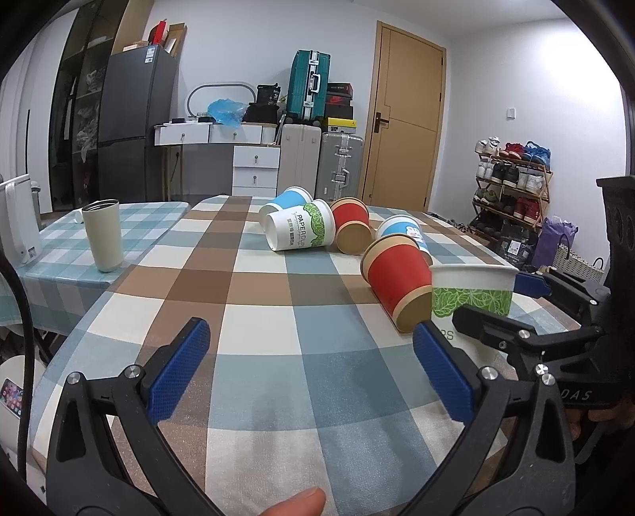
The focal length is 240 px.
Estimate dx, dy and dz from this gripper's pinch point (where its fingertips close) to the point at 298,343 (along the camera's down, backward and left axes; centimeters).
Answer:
(5.3, -9.3, 1.3)

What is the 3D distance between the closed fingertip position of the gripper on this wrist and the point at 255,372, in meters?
0.097

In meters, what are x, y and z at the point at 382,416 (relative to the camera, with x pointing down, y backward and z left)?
(0.126, -0.151, -0.054)

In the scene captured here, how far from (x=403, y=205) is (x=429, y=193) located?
55.7 cm

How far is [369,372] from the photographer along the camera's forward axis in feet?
0.642

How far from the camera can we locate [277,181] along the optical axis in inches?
126.73

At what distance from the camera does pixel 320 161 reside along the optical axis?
3.178 metres

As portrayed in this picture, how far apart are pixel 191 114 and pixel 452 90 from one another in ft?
13.310

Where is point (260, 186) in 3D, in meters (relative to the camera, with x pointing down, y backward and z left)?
(-0.900, -3.218, 0.721)

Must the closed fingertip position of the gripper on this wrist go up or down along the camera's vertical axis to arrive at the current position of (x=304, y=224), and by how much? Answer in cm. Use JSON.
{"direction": "up", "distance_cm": 7.9}

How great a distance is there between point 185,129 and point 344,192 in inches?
92.18

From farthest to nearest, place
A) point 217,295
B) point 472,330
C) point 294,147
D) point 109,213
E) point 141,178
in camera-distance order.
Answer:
point 294,147 > point 141,178 > point 109,213 > point 217,295 > point 472,330

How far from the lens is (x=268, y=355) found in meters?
0.204

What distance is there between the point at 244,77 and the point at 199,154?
1228 mm

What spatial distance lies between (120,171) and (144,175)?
33.6cm

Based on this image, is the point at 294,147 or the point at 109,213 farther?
the point at 294,147

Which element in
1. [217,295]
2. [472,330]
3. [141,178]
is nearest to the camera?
[472,330]

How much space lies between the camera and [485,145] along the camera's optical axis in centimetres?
211.9

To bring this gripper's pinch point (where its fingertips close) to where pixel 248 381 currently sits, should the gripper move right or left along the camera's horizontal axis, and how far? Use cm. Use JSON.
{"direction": "left", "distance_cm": 5.2}

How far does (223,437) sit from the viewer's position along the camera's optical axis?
0.121 m

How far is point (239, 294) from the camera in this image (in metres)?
0.286

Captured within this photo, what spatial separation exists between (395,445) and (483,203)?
299.1cm

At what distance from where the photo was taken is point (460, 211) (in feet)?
10.070

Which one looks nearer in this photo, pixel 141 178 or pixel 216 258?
pixel 216 258

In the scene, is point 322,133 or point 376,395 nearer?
point 376,395

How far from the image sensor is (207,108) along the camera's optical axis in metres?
2.660

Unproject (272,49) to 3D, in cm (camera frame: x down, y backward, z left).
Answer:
(-277.6, -244.9, 55.1)
